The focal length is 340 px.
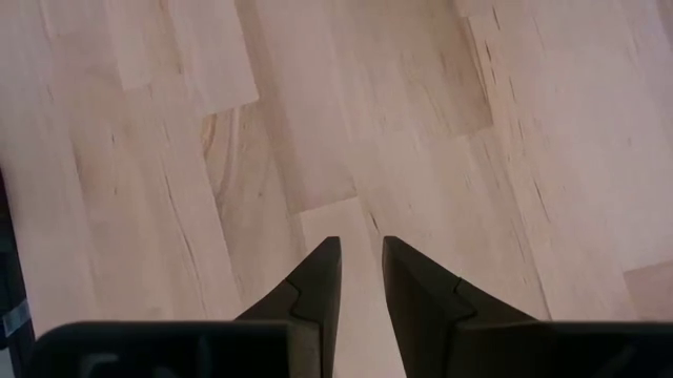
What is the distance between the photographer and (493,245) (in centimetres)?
20.5

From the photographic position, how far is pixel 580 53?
0.677 ft

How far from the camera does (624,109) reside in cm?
20.2

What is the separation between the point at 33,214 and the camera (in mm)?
235

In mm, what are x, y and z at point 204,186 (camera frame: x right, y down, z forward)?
(-88, -4, 225)

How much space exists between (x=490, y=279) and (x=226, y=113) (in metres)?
0.197

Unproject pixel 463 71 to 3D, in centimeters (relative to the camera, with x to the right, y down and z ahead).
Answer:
(7.9, -7.5, 21.3)

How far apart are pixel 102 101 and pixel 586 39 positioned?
12.53 inches

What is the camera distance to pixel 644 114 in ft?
0.657

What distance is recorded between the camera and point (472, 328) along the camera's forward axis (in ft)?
0.184

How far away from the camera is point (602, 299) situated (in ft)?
0.648

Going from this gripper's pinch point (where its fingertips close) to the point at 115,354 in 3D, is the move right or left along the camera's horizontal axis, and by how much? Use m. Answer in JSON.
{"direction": "left", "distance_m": 0.034}

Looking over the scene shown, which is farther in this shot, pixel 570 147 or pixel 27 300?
pixel 27 300

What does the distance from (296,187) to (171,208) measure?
85 millimetres

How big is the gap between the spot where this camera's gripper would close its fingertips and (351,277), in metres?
0.109

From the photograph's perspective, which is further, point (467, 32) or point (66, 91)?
point (66, 91)

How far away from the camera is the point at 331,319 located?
0.279 feet

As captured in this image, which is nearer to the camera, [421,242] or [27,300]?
[421,242]

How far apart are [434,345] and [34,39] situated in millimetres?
324

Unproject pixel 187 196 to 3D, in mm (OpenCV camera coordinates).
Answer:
(-99, 3, 225)

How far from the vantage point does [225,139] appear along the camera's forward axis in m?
0.225

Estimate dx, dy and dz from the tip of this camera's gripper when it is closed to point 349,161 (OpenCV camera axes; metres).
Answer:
(-0.003, -0.038, 0.107)

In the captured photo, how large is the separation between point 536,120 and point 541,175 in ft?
0.112

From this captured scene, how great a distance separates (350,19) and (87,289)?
252 millimetres

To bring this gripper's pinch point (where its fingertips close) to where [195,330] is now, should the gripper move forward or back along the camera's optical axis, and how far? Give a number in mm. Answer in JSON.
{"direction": "back", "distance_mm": 74}
